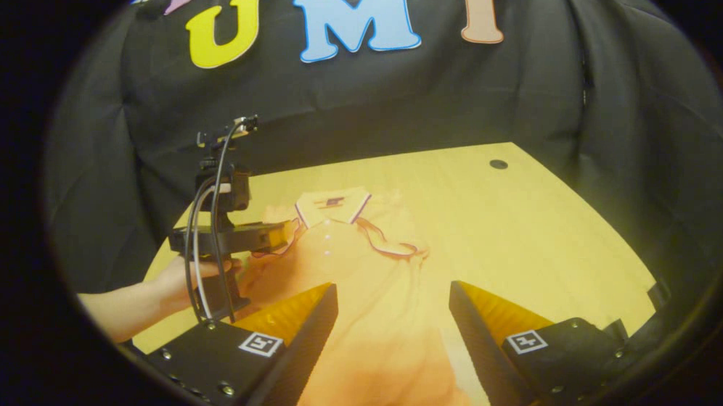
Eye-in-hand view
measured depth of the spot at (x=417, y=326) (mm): 266
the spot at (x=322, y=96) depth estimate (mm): 585
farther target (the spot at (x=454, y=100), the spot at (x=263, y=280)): spot at (x=454, y=100)
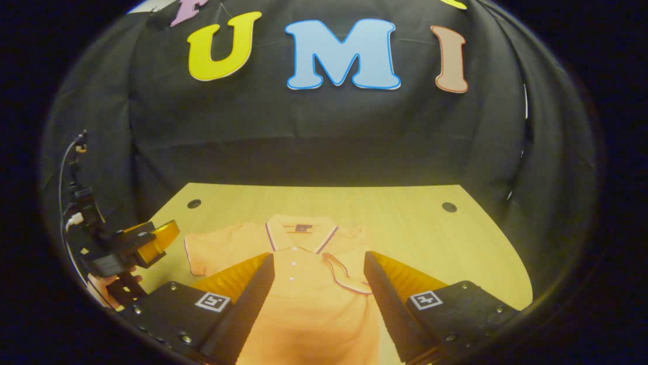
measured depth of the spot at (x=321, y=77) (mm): 463
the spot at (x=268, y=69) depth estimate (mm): 451
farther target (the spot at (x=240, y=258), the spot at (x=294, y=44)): spot at (x=294, y=44)
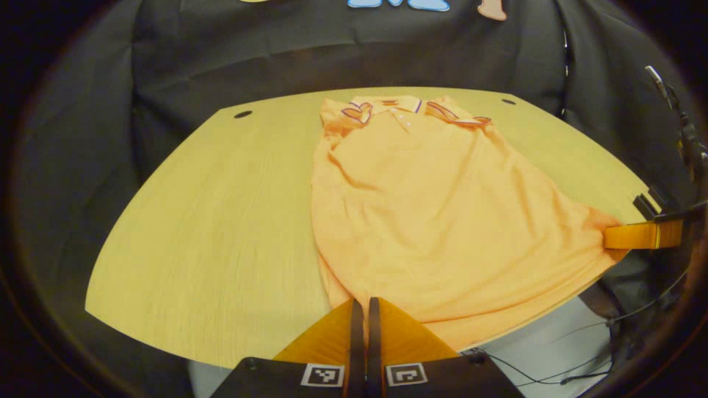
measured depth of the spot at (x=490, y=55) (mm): 648
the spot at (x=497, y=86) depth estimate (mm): 743
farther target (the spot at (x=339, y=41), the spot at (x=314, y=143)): spot at (x=339, y=41)
